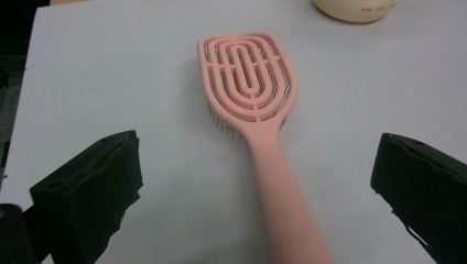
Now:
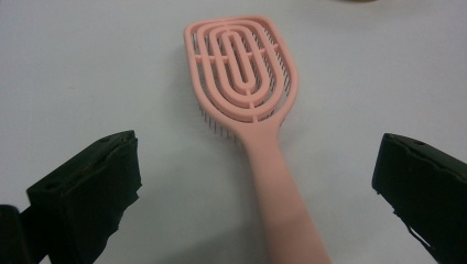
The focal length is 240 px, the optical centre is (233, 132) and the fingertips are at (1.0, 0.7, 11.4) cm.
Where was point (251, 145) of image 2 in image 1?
[254, 142]
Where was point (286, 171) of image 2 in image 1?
[287, 168]
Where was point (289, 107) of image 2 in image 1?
[288, 109]
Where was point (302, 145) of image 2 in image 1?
[301, 146]
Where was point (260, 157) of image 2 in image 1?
[262, 152]
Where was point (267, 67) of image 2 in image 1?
[270, 76]
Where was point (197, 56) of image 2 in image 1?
[209, 64]
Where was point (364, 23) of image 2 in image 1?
[360, 42]
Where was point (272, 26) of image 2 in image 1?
[275, 41]
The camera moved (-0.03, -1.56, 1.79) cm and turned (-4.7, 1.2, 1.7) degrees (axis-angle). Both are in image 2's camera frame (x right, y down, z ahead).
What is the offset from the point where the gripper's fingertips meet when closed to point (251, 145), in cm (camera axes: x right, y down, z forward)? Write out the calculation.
Match in image 1: (254, 142)
Lens distortion: small
Corrected for the turn = (254, 142) rotated by (4.7, -1.2, -1.7) degrees = (249, 122)
Shift in y = 122 − 145 = -23 px
Pixels from centre = 122 − 132 = -10 px
Depth = (focal length × move down − pixels from centre × move ahead) / shift = (240 × (-1.56) − (-10) × 1.79) / (-23) = (-374.4 − (-17.9)) / (-23) = -356.5 / (-23) = 15.5 cm
Right of the camera = (x − centre x) × depth / focal length = (251 − 233) × 15.5 / 240 = 1.2 cm
Down from the camera = (y − centre y) × depth / focal length = (145 − 132) × 15.5 / 240 = 0.8 cm
From the fingertips = (right, down, depth) − fingertips = (1.2, 0.8, 15.5) − (1.0, 0.7, 11.4) = (0.2, 0.1, 4.1) cm
If I closed now, would that point be between the fingertips? no
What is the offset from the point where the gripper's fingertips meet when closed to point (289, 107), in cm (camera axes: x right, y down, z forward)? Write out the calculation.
Match in image 1: (288, 109)
Lens distortion: small
Corrected for the turn = (288, 109) rotated by (4.7, -1.2, -1.7) degrees = (282, 88)
Shift in y = 88 − 107 = -19 px
Pixels from centre = 88 − 132 = -44 px
Depth = (focal length × move down − pixels from centre × move ahead) / shift = (240 × (-1.56) − (-44) × 1.79) / (-19) = (-374.4 − (-78.76)) / (-19) = -295.64 / (-19) = 15.6 cm
Right of the camera = (x − centre x) × depth / focal length = (289 − 233) × 15.6 / 240 = 3.6 cm
Down from the camera = (y − centre y) × depth / focal length = (107 − 132) × 15.6 / 240 = -1.6 cm
From the fingertips = (right, down, depth) − fingertips = (3.6, -1.6, 15.6) − (1.0, 0.7, 11.4) = (2.6, -2.3, 4.2) cm
If I closed now, would that point be between the fingertips? no
